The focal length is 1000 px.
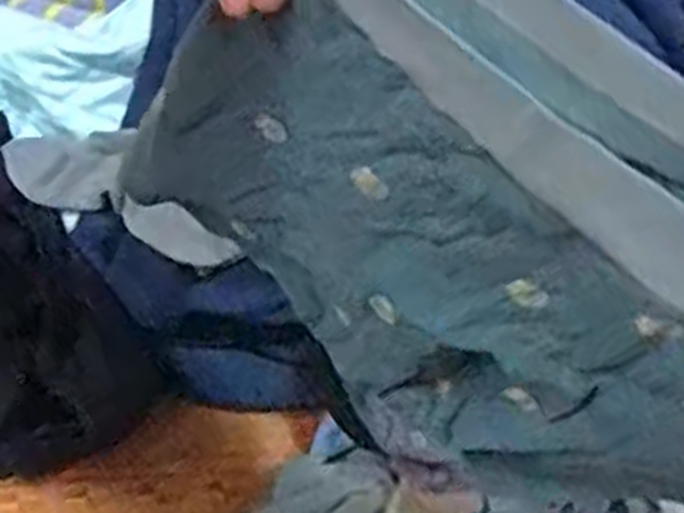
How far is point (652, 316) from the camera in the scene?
1.251 feet

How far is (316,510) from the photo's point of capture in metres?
0.68

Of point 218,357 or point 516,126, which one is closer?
point 516,126

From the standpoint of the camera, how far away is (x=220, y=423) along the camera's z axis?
0.73 m

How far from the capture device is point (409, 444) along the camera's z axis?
2.120 feet

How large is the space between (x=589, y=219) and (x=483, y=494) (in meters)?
0.33

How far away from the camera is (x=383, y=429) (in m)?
0.65

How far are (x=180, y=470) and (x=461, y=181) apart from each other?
15.42 inches

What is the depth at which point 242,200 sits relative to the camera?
503 mm

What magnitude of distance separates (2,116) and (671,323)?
0.49 meters

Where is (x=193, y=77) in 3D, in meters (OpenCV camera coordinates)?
(-0.069, -0.082, 0.464)

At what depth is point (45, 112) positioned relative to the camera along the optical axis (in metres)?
0.70

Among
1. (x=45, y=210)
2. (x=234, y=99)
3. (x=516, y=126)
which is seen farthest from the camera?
(x=45, y=210)

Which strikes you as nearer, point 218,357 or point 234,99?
point 234,99

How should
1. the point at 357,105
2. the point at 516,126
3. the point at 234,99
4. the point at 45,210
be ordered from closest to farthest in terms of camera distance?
the point at 516,126 < the point at 357,105 < the point at 234,99 < the point at 45,210

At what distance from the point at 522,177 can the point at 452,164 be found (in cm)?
2.9

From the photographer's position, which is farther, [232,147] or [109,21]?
[109,21]

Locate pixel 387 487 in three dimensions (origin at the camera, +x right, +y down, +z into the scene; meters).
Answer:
(0.031, 0.157, 0.688)

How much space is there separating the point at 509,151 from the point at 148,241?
0.34m

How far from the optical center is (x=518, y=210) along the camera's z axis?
39.2 cm

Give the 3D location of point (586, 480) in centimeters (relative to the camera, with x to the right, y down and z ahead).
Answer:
(11.6, 10.8, 50.2)

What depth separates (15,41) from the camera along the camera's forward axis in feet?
2.27

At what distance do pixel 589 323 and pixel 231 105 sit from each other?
183 mm
